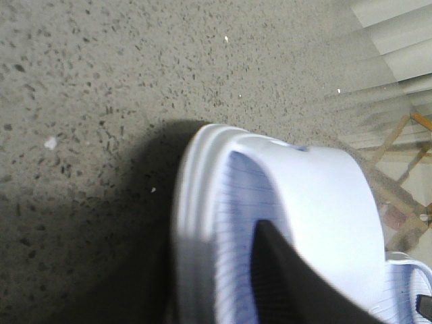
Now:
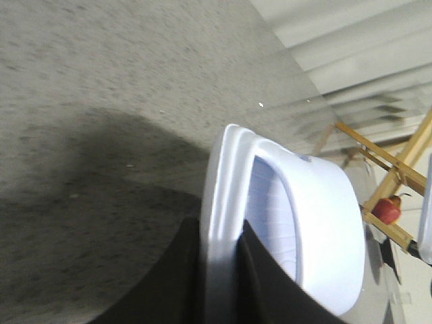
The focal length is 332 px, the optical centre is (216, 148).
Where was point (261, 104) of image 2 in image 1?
[339, 90]
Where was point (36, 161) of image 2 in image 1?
[109, 151]
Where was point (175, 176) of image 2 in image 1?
hidden
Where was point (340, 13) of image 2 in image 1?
out of view
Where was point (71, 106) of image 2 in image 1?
[147, 88]
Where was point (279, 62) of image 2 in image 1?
[356, 43]
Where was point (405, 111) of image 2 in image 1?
out of view
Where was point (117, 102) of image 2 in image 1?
[194, 84]
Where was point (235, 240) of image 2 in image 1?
moved
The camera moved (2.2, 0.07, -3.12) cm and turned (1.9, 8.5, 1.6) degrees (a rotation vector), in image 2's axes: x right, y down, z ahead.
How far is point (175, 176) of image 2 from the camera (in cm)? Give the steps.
In image 1: hidden, so can't triangulate
Estimated depth ≈ 23.7 cm
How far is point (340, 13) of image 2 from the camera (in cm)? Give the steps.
In image 1: out of view, so can't triangulate
Estimated depth ≈ 54.0 cm
